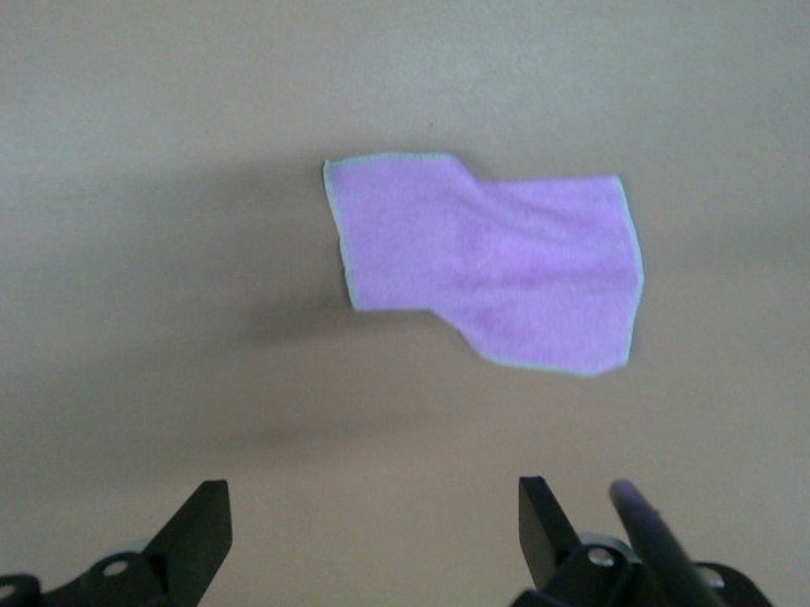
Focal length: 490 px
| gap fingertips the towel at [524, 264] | 269mm |
